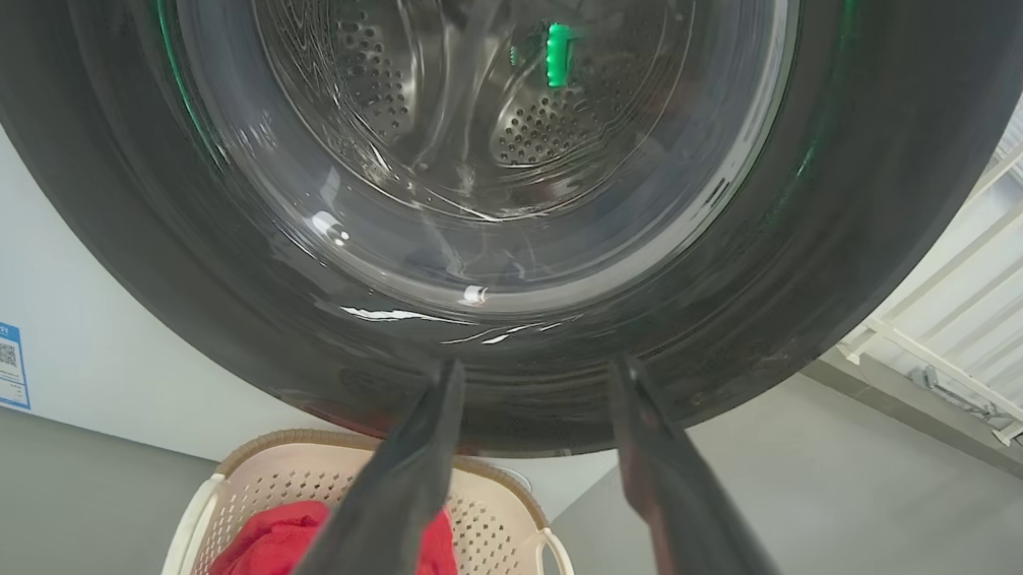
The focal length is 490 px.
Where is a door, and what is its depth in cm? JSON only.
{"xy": [800, 271], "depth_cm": 28.5}
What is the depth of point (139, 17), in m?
0.221
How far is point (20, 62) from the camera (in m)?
0.211
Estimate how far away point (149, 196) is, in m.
0.255
